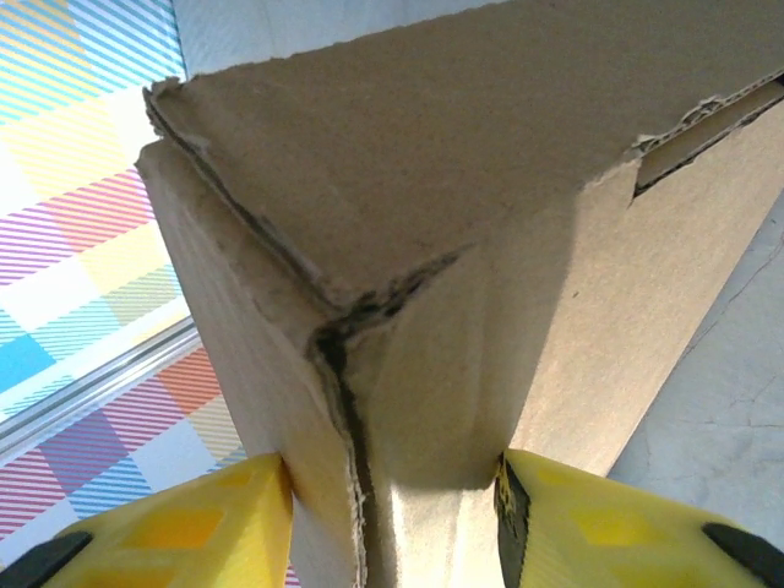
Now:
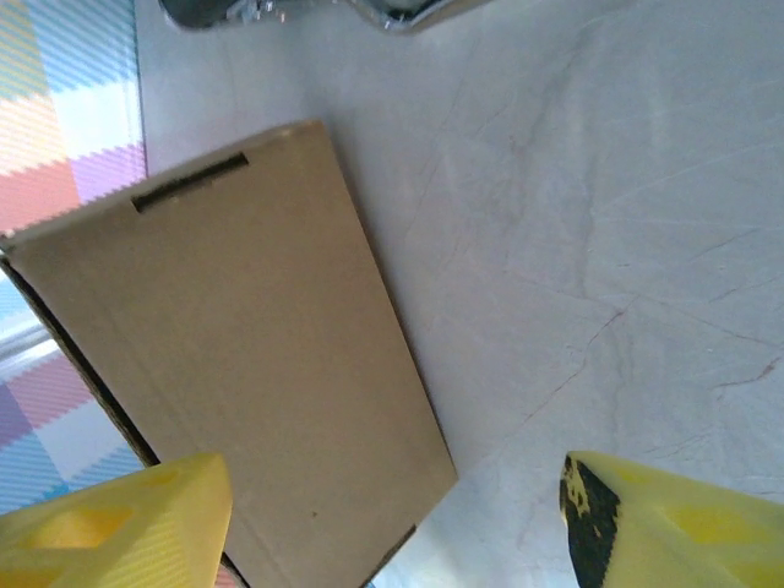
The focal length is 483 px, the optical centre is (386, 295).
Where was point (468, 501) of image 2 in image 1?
hidden
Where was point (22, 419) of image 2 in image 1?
[118, 443]
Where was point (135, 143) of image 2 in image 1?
hidden
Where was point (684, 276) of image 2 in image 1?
out of view
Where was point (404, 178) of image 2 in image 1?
hidden
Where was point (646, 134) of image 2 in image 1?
out of view
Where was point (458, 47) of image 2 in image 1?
out of view
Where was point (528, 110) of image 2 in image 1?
out of view
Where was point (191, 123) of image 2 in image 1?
hidden
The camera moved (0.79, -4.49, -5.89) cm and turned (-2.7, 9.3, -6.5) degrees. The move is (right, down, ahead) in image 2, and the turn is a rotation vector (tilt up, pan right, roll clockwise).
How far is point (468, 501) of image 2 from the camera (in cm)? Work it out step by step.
In image 1: hidden, so can't triangulate
Depth ≈ 37.7 cm
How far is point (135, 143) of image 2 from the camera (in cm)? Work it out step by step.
In image 1: hidden, so can't triangulate
Depth ≈ 54.1 cm
